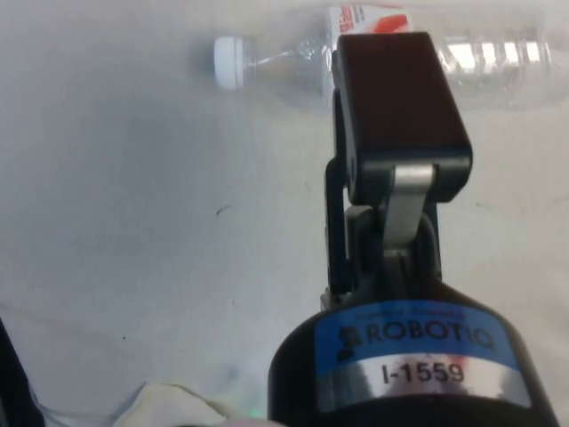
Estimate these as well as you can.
need width of the cap
Give it in cm. Reply in plain English.
Around 1.8 centimeters across.
distance from the bottle at column 500, row 62 to the cap at column 228, row 49, in cm? Reply in plain English.
roughly 16.5 centimeters
